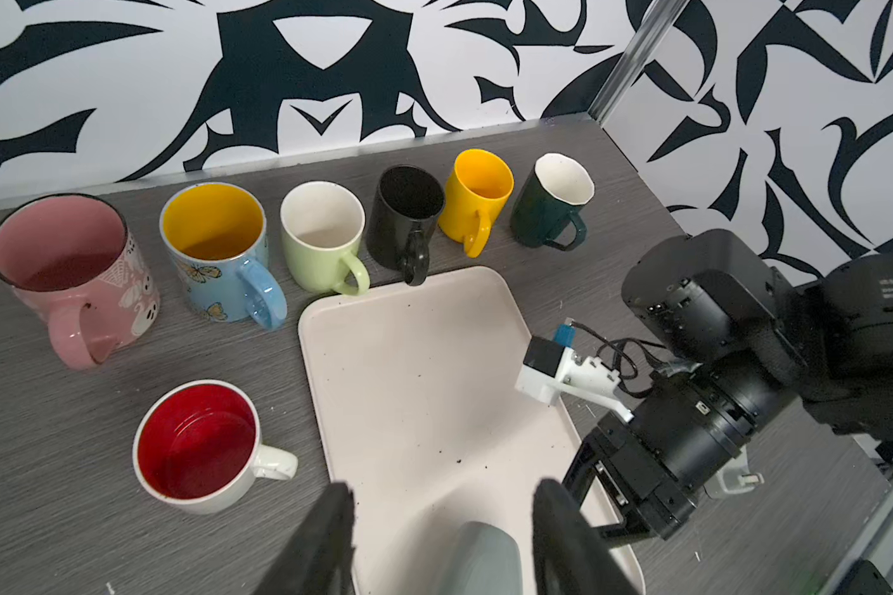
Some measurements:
Q: Someone named the side of the black mug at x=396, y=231 that the handle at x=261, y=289 is on and got it right. Which side did they name, right or left?
A: Left.
Q: Seen from the reverse side of a transparent slide of this photo, which side of the handle is the black mug on: left or right?
A: Left.
